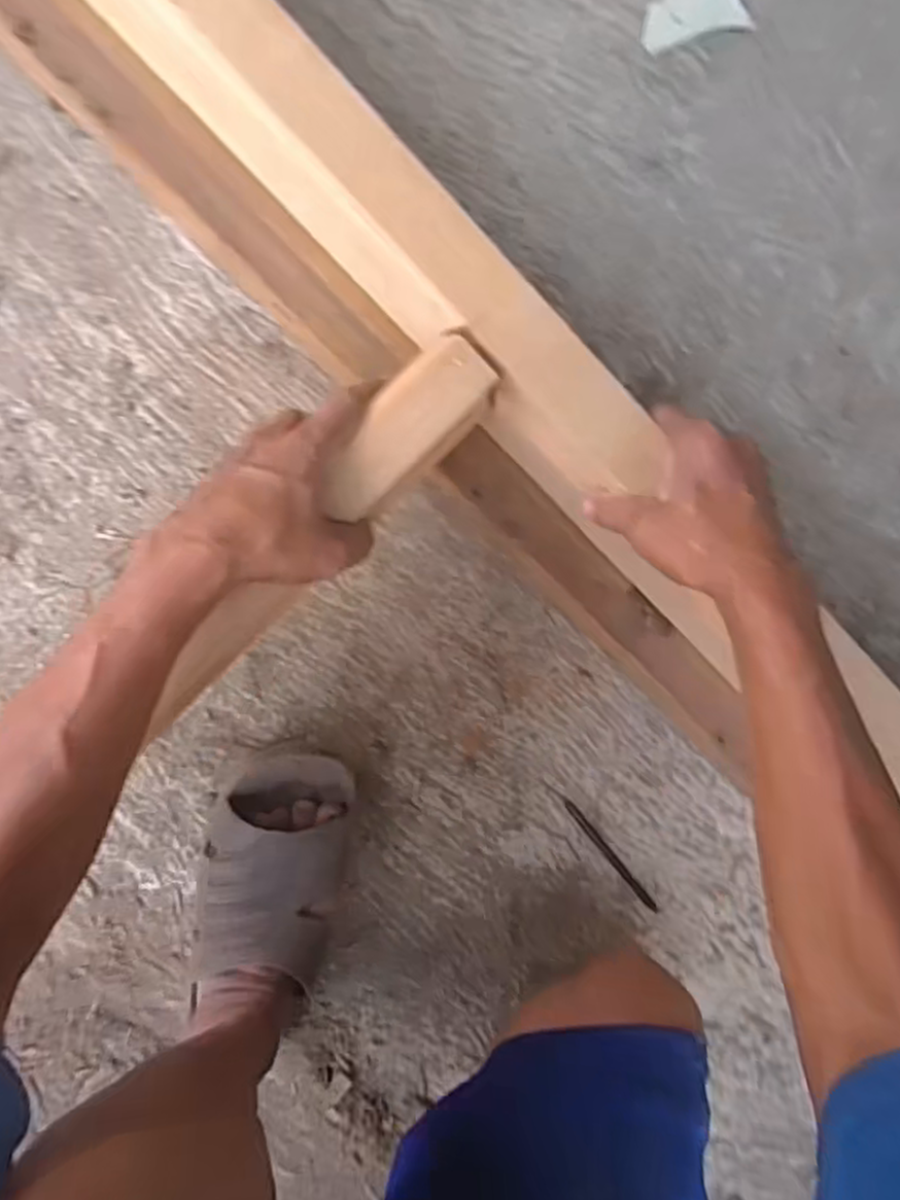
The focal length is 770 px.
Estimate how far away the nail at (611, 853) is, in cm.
68.7
